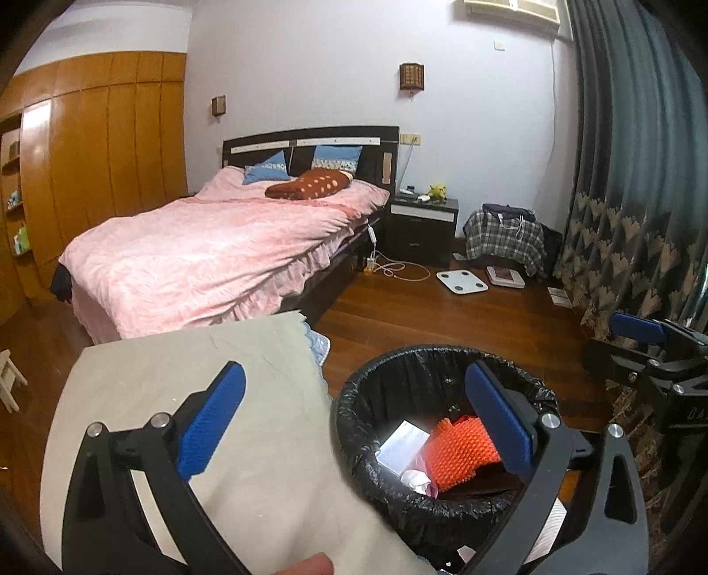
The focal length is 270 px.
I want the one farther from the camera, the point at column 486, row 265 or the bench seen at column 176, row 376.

The point at column 486, row 265

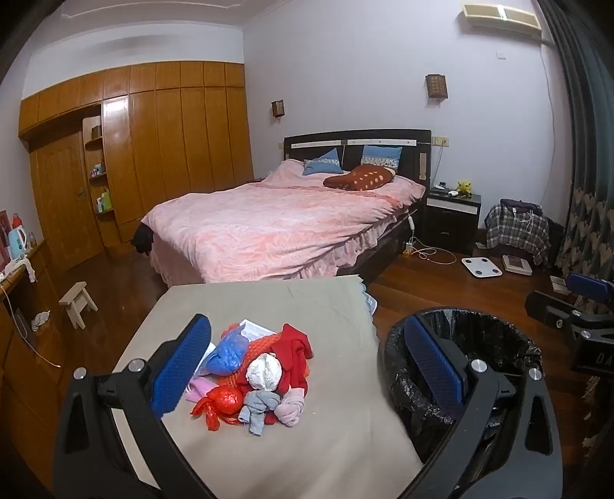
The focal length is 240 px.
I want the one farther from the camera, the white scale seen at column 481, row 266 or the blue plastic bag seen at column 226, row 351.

The white scale

